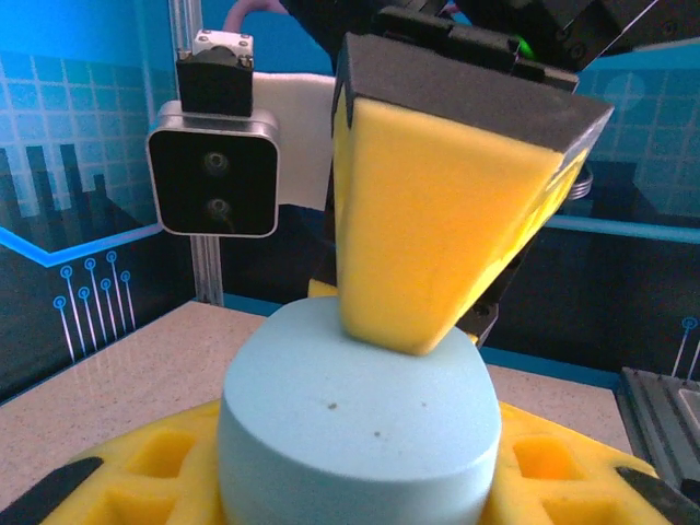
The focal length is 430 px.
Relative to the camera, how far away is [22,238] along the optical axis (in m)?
0.53

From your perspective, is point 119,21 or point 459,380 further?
point 119,21

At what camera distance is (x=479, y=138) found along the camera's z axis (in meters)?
0.06

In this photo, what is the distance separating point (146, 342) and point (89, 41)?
436 mm

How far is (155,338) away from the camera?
0.67 meters

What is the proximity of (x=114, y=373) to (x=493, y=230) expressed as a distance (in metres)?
0.64

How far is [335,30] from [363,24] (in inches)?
0.52

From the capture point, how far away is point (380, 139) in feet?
0.21

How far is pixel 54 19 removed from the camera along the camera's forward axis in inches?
20.84

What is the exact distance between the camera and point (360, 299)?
0.221 feet

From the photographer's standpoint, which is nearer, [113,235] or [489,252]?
[489,252]

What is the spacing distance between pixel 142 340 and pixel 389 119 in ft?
2.29

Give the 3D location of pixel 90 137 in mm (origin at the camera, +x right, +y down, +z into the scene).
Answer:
(-366, -176, 595)

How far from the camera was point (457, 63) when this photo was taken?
0.09 meters

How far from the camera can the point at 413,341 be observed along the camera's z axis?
0.07 meters

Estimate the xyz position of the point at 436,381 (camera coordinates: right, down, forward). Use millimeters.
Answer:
(12, 17, 60)

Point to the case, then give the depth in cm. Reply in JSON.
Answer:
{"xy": [350, 416], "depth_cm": 5.0}

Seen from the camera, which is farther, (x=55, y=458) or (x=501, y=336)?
(x=501, y=336)
